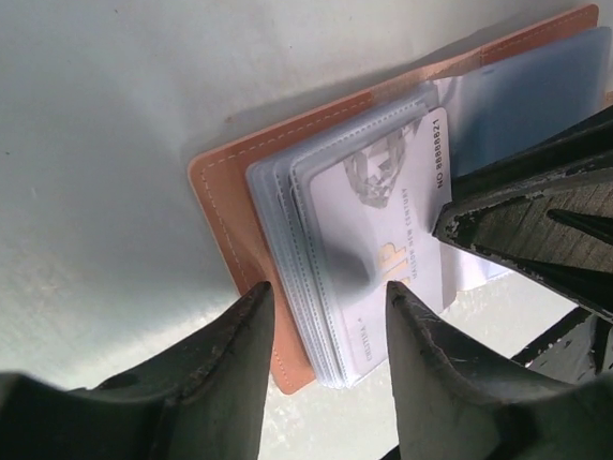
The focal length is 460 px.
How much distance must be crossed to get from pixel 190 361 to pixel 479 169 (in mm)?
118

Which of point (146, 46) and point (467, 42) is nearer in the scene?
point (146, 46)

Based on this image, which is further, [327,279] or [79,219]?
[327,279]

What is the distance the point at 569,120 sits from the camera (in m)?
0.18

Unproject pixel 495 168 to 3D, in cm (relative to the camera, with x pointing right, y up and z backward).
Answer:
(6.5, 2.1, -15.3)

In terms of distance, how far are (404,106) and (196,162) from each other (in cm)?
6.2

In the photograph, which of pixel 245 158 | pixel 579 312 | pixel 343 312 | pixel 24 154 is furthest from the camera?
pixel 579 312

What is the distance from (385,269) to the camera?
0.16 m

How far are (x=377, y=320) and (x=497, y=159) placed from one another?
0.07m

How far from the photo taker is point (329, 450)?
0.704 feet

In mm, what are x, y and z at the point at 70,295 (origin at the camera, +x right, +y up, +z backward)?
(-62, -17, -125)

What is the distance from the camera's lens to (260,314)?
118mm

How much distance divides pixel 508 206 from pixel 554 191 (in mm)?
14

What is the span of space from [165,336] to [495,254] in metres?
0.11

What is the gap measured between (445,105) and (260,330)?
3.53 inches

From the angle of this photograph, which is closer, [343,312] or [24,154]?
[24,154]

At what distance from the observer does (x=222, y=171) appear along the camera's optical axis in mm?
128

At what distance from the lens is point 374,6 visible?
0.13 meters

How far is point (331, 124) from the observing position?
0.14 m

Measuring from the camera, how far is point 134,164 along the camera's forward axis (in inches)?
4.63

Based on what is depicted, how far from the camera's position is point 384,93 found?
141 mm

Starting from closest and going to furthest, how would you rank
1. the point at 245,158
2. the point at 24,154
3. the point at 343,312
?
the point at 24,154 → the point at 245,158 → the point at 343,312

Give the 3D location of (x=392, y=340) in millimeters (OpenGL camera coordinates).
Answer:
(23, -30, -123)
